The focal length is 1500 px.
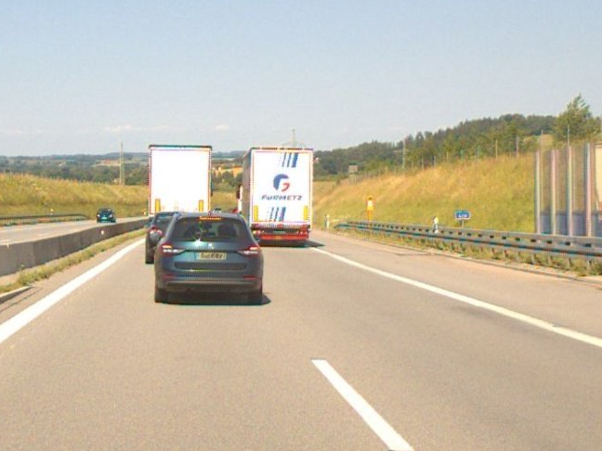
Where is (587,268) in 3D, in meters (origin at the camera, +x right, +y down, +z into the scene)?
(6.66, 0.96, 35.44)

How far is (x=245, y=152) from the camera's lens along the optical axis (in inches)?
2406

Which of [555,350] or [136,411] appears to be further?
[555,350]

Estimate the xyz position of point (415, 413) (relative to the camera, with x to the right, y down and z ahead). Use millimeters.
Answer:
(869, 1363, 11482)

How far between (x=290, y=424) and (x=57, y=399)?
218 cm

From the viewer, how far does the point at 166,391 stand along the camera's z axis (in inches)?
496

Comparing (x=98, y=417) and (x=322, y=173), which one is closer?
(x=98, y=417)

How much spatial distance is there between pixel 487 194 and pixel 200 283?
158 feet

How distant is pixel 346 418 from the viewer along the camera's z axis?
1126 cm

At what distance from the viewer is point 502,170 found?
74.7 m

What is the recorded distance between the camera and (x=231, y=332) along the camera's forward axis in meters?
18.6

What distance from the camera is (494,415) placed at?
1161cm

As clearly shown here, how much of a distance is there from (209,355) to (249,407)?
4.13m

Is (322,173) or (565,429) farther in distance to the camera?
(322,173)

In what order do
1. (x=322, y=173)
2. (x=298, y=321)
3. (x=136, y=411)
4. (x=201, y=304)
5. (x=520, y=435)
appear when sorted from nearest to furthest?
(x=520, y=435), (x=136, y=411), (x=298, y=321), (x=201, y=304), (x=322, y=173)

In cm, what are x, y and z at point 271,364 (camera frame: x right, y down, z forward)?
(-29, 132, 1497)

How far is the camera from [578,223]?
43.2 meters

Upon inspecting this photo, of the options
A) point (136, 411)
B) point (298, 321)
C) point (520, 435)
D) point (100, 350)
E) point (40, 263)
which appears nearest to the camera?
point (520, 435)

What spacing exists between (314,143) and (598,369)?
152 ft

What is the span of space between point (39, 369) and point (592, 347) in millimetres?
6741

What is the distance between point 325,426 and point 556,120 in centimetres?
7002

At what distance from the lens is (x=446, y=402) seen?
1223 cm

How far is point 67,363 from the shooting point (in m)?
14.7
